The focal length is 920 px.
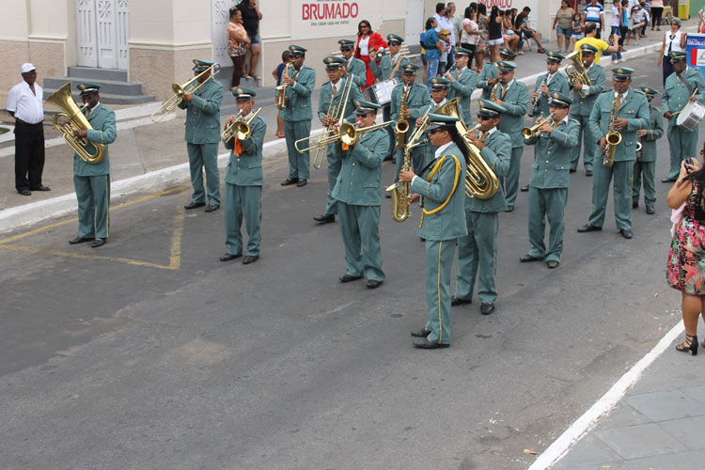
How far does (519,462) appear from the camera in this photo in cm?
615

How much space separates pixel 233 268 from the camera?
10.4m

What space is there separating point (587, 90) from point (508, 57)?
4.58 ft

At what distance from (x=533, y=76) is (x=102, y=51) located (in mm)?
11494

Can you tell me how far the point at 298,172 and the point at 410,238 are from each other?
132 inches

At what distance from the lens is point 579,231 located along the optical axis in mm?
11891

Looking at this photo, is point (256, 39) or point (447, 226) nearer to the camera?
point (447, 226)

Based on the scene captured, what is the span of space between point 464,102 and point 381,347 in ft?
24.9

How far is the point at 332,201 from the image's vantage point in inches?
477

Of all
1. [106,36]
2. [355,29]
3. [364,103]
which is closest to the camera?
[364,103]

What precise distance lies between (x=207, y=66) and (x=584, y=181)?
6187mm

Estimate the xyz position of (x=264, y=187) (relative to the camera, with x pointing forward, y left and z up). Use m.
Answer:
(14.30, 1.37, 0.74)

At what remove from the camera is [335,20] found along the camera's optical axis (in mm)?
23156

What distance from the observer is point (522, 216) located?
1255cm

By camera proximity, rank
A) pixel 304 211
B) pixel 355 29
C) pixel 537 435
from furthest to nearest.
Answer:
pixel 355 29 > pixel 304 211 > pixel 537 435

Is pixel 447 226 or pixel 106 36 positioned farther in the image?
pixel 106 36

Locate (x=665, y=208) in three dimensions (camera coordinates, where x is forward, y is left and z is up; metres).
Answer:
(13.09, -4.47, 0.38)

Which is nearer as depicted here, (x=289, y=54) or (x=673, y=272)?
(x=673, y=272)

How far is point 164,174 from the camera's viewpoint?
14742 mm

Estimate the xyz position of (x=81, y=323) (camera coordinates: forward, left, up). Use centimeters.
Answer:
(875, 259, -85)

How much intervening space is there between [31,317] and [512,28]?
72.6 ft

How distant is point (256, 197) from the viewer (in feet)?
34.9

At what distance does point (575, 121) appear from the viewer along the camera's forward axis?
10672 millimetres
